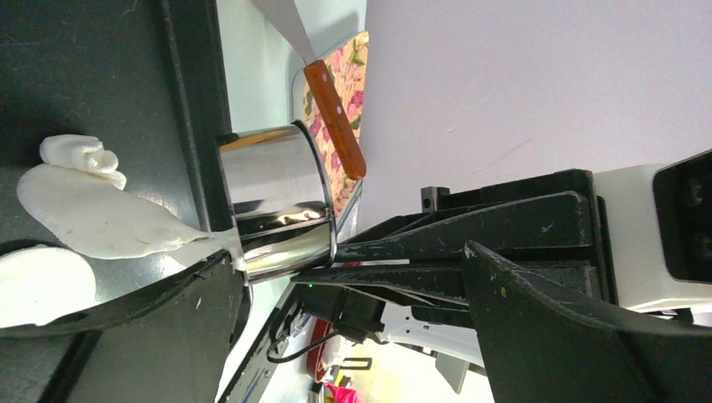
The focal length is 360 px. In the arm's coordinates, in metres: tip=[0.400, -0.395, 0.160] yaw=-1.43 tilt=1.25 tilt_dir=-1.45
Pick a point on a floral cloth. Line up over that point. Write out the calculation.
Floral cloth: at (344, 60)
Spot straight below the gripper: (333, 242)
Error right in the picture: about 0.359 m
Error up in the picture: about -0.134 m (measured parallel to the ground, though from here the point appears above the landing spot)
Picture right, in the arm's axes = (cos(yaw), sin(yaw)) = (cos(-1.43), sin(-1.43)) = (0.140, -0.990)
Picture up, in the arm's axes = (-sin(yaw), cos(yaw)) = (0.990, 0.140)
Move = error right * picture right + error up * picture up = 0.359 * (0.140, -0.990) + (-0.134) * (0.990, 0.140) = (-0.082, -0.374) m
New position = tip + move = (0.400, -0.395) + (-0.082, -0.374) = (0.318, -0.769) m
Distance to move = sqrt((-0.082)^2 + (-0.374)^2) = 0.383 m
Lined up before moving (within 0.02 m)? 0.383 >= 0.02, so no
